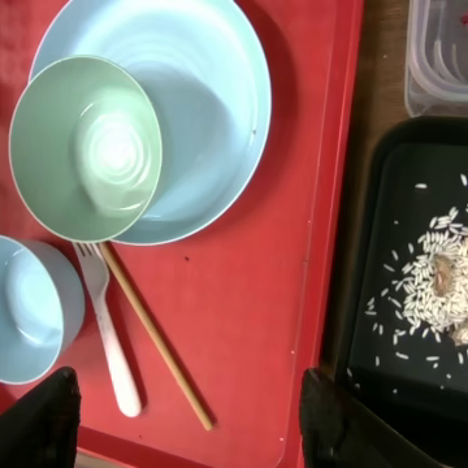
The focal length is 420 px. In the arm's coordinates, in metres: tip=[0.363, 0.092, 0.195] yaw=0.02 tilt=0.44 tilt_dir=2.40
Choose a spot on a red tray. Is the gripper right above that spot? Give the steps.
Red tray: at (232, 284)
Going straight down, the gripper lands at: (287, 249)
Error right in the picture ≈ -0.038 m
Error up in the picture ≈ -0.027 m
Picture right, in the arm's axes = (cos(yaw), sin(yaw)) = (cos(0.02), sin(0.02)) = (1.000, 0.020)
Picture up, in the arm's axes = (-sin(yaw), cos(yaw)) = (-0.020, 1.000)
Move = error right · picture right + error up · picture up = -0.038 · (1.000, 0.020) + (-0.027) · (-0.020, 1.000) = (-0.037, -0.028) m
Target = tip + move = (0.363, 0.092) + (-0.037, -0.028) = (0.326, 0.064) m
Length of the move = √((-0.037)² + (-0.028)²) = 0.046 m
Lined up (within 0.02 m)? 0.046 ≥ 0.02, so no
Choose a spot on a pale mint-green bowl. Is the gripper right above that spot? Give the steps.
Pale mint-green bowl: at (86, 151)
Going straight down, the gripper lands at: (287, 249)
Error right in the picture ≈ -0.152 m
Error up in the picture ≈ 0.067 m
Picture right, in the arm's axes = (cos(yaw), sin(yaw)) = (cos(0.02), sin(0.02)) = (1.000, 0.020)
Picture up, in the arm's axes = (-sin(yaw), cos(yaw)) = (-0.020, 1.000)
Move = error right · picture right + error up · picture up = -0.152 · (1.000, 0.020) + 0.067 · (-0.020, 1.000) = (-0.153, 0.064) m
Target = tip + move = (0.363, 0.092) + (-0.153, 0.064) = (0.210, 0.156) m
Length of the move = √((-0.153)² + 0.064²) = 0.166 m
Lined up (within 0.02 m)? 0.166 ≥ 0.02, so no
